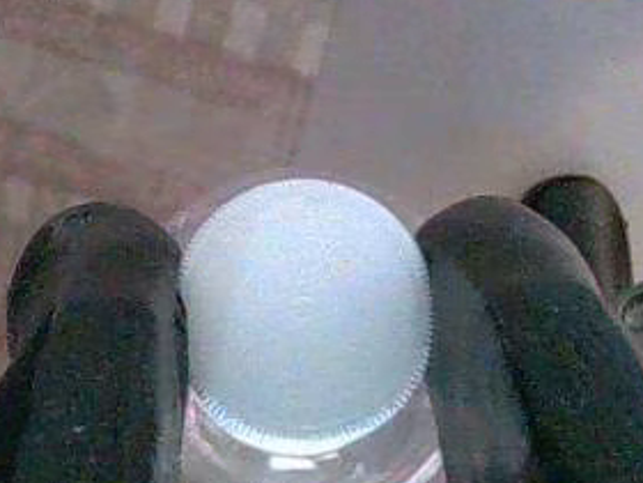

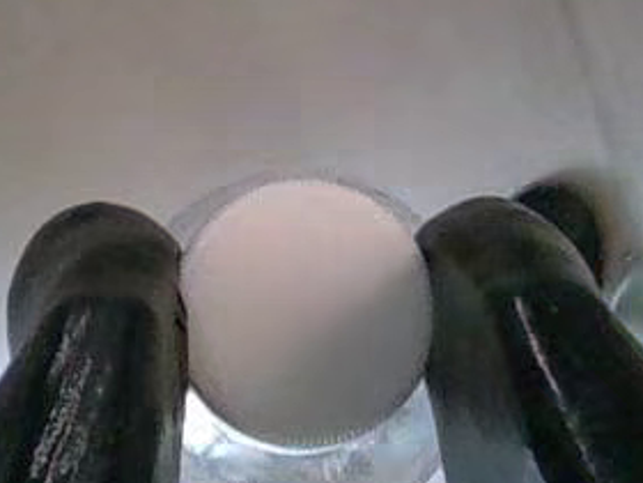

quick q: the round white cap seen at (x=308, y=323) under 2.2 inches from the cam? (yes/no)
no
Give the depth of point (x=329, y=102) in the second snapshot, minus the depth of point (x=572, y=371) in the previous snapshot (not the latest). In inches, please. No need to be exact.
22 inches
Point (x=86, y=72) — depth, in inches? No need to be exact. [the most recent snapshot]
25 inches
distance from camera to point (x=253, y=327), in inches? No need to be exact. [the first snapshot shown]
4 inches
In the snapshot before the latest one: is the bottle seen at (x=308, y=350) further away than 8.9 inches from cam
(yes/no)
no
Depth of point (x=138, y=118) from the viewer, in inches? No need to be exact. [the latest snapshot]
25 inches
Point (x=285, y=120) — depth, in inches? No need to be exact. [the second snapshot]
24 inches
